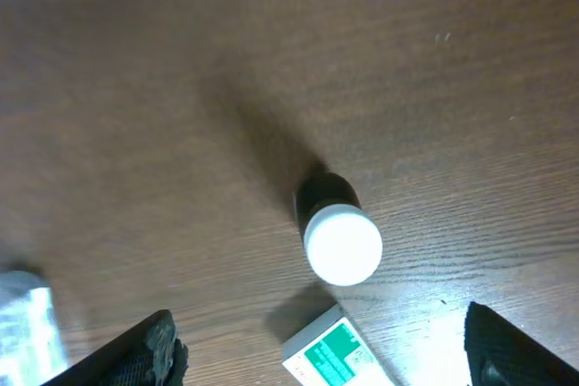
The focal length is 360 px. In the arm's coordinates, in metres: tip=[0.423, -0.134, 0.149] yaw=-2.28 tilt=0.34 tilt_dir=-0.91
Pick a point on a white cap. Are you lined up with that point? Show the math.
White cap: pixel (343, 236)
Spot straight below the gripper: (291, 226)
Gap right in the picture ≈ 0.017 m
Gap up in the picture ≈ 0.016 m, ignoring height (the point only appears below the landing spot because of the viewpoint)
Picture right, in the arm's axes = (cos(yaw), sin(yaw)) = (cos(-2.28), sin(-2.28)) = (-0.651, -0.759)
Picture up, in the arm's axes = (-sin(yaw), cos(yaw)) = (0.759, -0.651)
Move = gap right * picture right + gap up * picture up = 0.017 * (-0.651, -0.759) + 0.016 * (0.759, -0.651) = (0.001, -0.023) m
Target = tip + move = (0.423, -0.134) + (0.001, -0.023) = (0.424, -0.157) m
Length of the move = sqrt(0.001^2 + (-0.023)^2) = 0.023 m
Lined up (within 0.02 m)? 0.023 >= 0.02, so no
